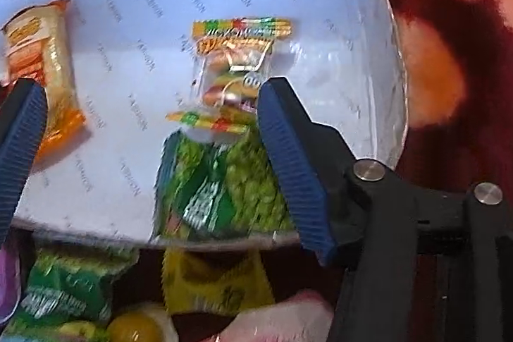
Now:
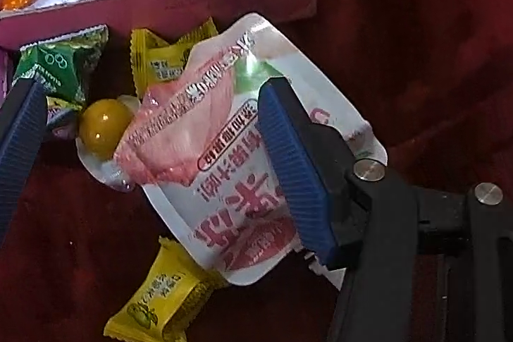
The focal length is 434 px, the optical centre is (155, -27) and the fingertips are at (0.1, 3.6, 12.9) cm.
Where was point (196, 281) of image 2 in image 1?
out of view
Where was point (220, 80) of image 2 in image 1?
out of view
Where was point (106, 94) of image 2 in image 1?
[132, 298]
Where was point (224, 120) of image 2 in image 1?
out of view
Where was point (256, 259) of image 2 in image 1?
out of view
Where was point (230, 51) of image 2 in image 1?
out of view
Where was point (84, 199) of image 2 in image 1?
out of view
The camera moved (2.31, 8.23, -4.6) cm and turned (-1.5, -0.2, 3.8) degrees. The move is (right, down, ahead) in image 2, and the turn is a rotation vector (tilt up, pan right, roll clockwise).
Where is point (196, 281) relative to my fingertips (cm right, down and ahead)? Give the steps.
Same point in image 1: out of view, so can't triangulate
Estimated depth ≈ 12.1 cm
Right of the camera ≈ 1.4 cm
Down from the camera ≈ 10.6 cm
Offset = (right, down, depth) − fingertips = (1.4, 10.6, 12.1) − (0.1, 3.6, 12.9) = (1.3, 7.0, -0.8) cm
Between the fingers? no
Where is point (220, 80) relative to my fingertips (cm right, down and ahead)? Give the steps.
Same point in image 1: out of view, so can't triangulate
Estimated depth ≈ 13.3 cm
Right of the camera ≈ 2.1 cm
Down from the camera ≈ 3.4 cm
Offset = (right, down, depth) − fingertips = (2.1, 3.4, 13.3) − (0.1, 3.6, 12.9) = (2.0, -0.2, 0.4) cm
Between the fingers? yes
